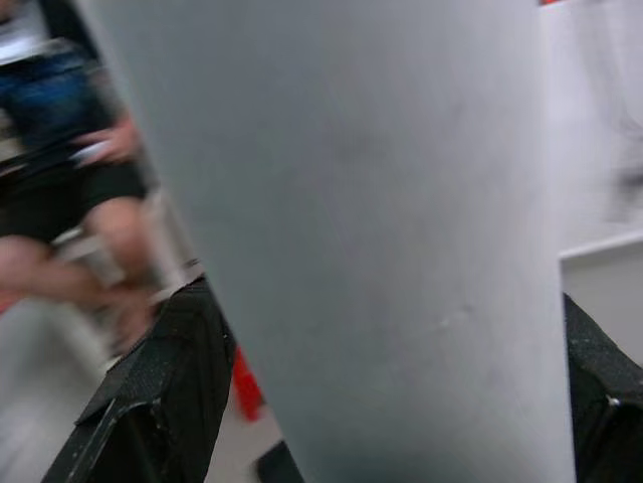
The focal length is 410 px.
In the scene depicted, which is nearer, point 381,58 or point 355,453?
point 381,58

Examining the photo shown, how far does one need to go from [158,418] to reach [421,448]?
0.128 ft

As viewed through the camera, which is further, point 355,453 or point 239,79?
point 355,453

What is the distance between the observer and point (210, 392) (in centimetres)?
7.3

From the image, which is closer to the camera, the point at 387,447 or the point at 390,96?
the point at 390,96

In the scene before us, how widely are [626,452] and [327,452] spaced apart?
45mm

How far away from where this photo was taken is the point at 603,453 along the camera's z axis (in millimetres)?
63

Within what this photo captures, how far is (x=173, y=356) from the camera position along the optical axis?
6.6 cm

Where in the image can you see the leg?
[352,253]

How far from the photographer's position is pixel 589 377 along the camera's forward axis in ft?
0.20

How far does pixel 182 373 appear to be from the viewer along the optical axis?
0.214 feet

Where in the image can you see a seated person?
(70, 151)

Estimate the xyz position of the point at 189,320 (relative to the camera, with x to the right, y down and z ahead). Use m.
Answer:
(-0.024, 0.015, 0.072)

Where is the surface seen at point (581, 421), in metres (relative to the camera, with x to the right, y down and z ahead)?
(0.042, 0.029, 0.064)

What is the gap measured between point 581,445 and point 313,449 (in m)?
0.04

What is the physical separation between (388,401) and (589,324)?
0.04 m

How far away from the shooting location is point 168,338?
0.07m

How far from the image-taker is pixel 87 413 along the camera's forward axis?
2.36 inches

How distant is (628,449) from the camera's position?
0.06 meters
